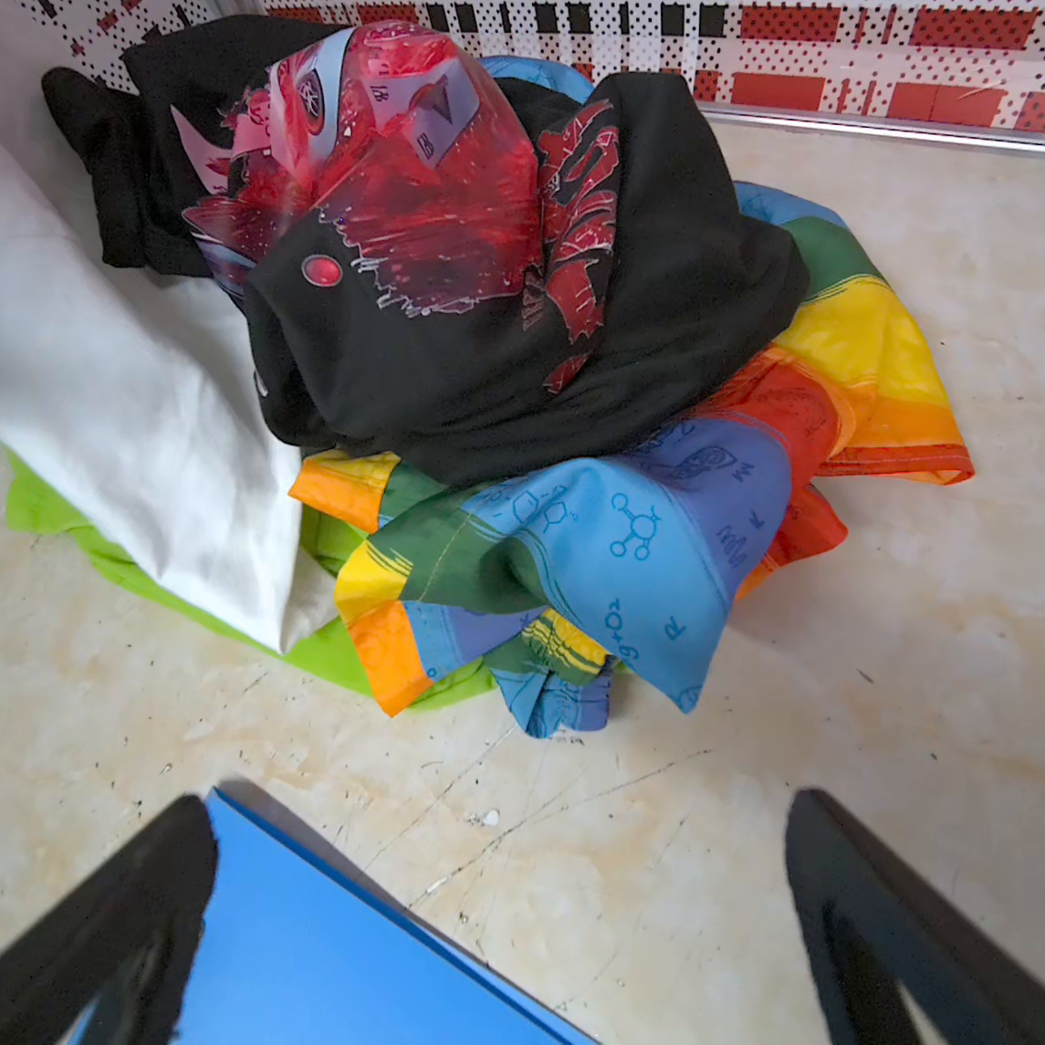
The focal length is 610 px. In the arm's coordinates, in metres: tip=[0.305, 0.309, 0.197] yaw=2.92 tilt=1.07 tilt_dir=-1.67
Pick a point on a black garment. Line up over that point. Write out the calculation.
Black garment: at (426, 389)
Spot straight below the gripper: (595, 888)
Gap right in the image: about -0.035 m
Gap up in the image: about 0.131 m
Image right, in the arm's axes = (cos(yaw), sin(yaw)) = (cos(2.92), sin(2.92)) = (-0.976, 0.220)
Image up, in the arm's axes = (-sin(yaw), cos(yaw)) = (-0.220, -0.976)
Move = gap right * image right + gap up * image up = -0.035 * (-0.976, 0.220) + 0.131 * (-0.220, -0.976) = (0.005, -0.136) m
Target = tip + move = (0.305, 0.309) + (0.005, -0.136) = (0.310, 0.173) m
Length of the move = sqrt(0.005^2 + (-0.136)^2) = 0.136 m
Lined up already (within 0.02 m)? 0.136 >= 0.02, so no
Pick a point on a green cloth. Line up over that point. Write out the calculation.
Green cloth: at (36, 514)
Spot straight below the gripper: (595, 888)
Gap right in the image: about -0.345 m
Gap up in the image: about 0.198 m
Image right, in the arm's axes = (cos(yaw), sin(yaw)) = (cos(2.92), sin(2.92)) = (-0.976, 0.220)
Image up, in the arm's axes = (-sin(yaw), cos(yaw)) = (-0.220, -0.976)
Move = gap right * image right + gap up * image up = -0.345 * (-0.976, 0.220) + 0.198 * (-0.220, -0.976) = (0.293, -0.269) m
Target = tip + move = (0.305, 0.309) + (0.293, -0.269) = (0.598, 0.040) m
Length of the move = sqrt(0.293^2 + (-0.269)^2) = 0.398 m
Lined up already (within 0.02 m)? 0.398 >= 0.02, so no
